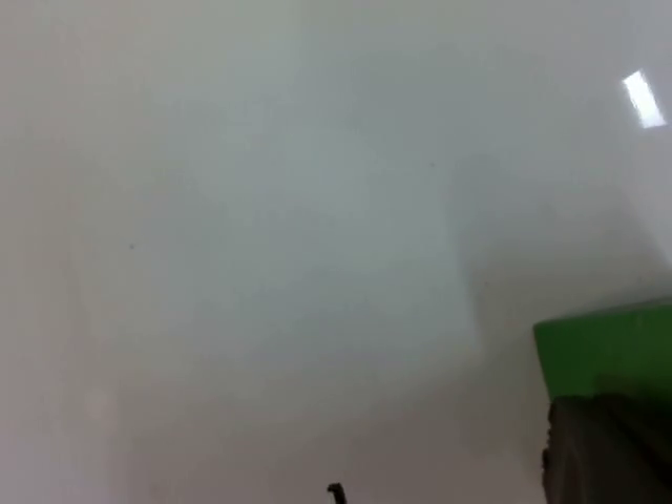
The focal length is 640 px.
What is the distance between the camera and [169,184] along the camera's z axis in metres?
0.136

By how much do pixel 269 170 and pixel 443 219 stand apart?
4.3 cm

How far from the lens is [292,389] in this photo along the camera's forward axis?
0.135 m

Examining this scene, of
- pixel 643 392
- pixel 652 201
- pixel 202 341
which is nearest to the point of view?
pixel 643 392

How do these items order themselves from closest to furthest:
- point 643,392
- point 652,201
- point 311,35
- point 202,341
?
point 643,392
point 202,341
point 311,35
point 652,201

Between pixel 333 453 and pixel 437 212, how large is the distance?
0.198 ft

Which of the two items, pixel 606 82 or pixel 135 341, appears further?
pixel 606 82

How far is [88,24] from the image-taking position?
0.451 feet

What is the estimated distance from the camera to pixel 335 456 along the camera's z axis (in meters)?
0.135

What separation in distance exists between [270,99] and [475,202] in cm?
5.5

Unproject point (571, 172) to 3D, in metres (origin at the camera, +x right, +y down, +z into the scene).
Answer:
(0.060, -0.024, 0.168)

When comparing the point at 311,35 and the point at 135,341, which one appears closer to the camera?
the point at 135,341

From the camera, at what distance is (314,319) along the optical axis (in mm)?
140

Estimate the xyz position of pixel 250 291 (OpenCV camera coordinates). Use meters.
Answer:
(-0.019, 0.006, 0.137)

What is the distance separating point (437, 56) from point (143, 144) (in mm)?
76

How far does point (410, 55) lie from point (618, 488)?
0.112m

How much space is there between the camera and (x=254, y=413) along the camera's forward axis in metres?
0.132

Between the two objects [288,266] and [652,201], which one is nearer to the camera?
[288,266]

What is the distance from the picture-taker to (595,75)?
0.580ft

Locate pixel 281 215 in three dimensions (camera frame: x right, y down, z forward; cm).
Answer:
(-1.3, -1.1, 14.2)

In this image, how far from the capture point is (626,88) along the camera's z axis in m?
0.179

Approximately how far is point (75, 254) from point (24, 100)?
33 mm

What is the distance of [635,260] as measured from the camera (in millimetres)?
169
